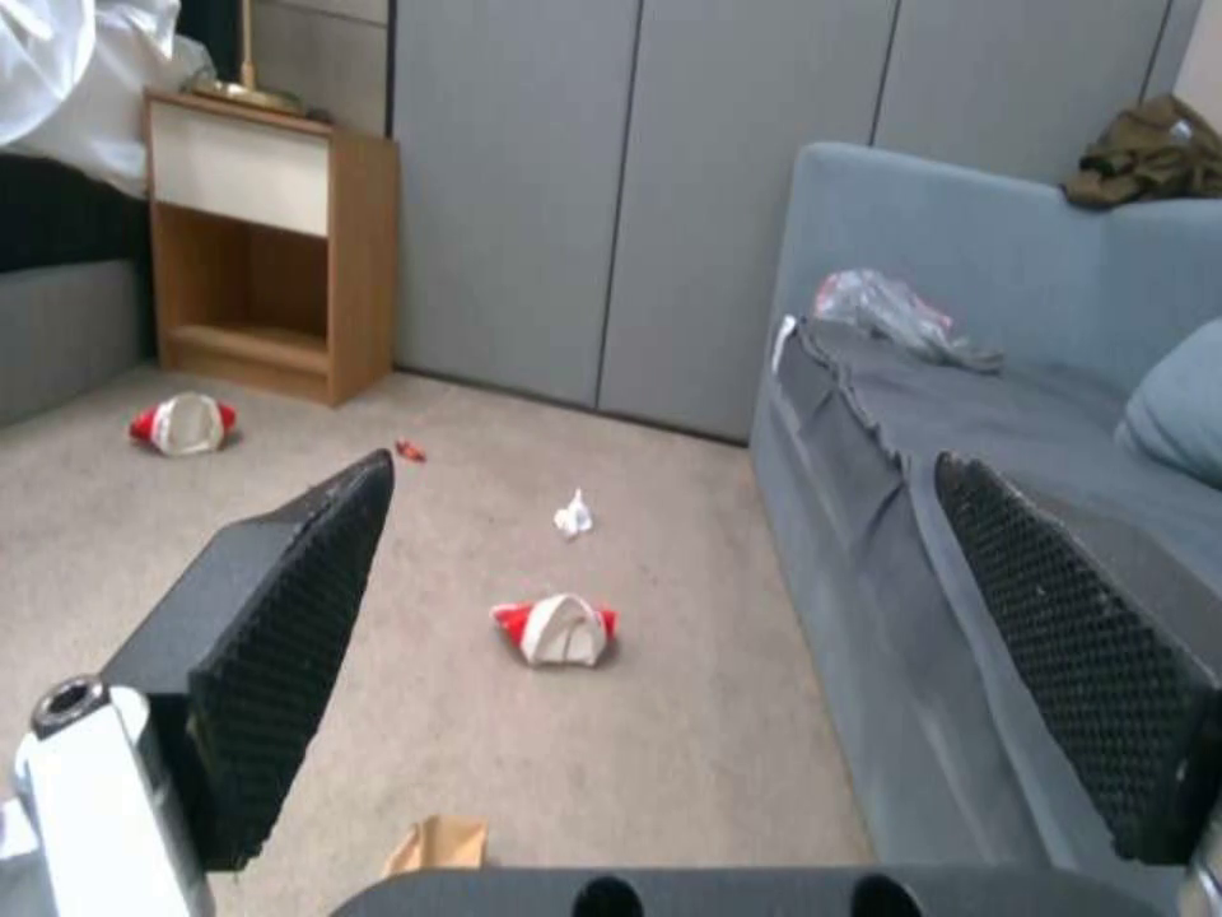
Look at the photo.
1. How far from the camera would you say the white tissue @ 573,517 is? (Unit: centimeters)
103.9 centimeters.
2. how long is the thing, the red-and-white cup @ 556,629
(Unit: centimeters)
14.1 centimeters.
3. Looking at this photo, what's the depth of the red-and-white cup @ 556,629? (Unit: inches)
28.9 inches.
